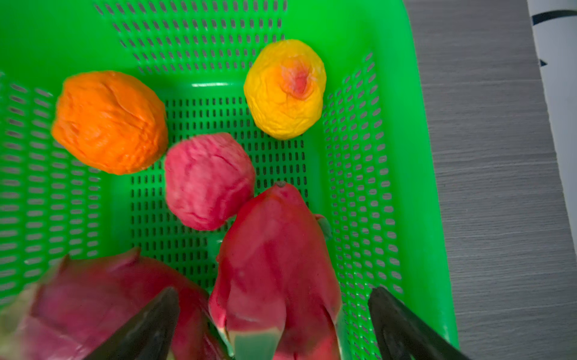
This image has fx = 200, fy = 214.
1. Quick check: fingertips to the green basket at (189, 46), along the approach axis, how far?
It's 135 mm.
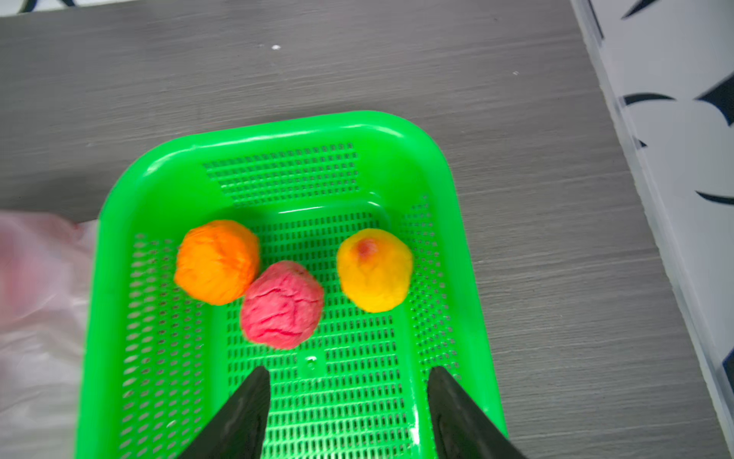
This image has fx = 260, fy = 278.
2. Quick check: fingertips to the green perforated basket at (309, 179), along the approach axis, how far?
It's 181 mm.
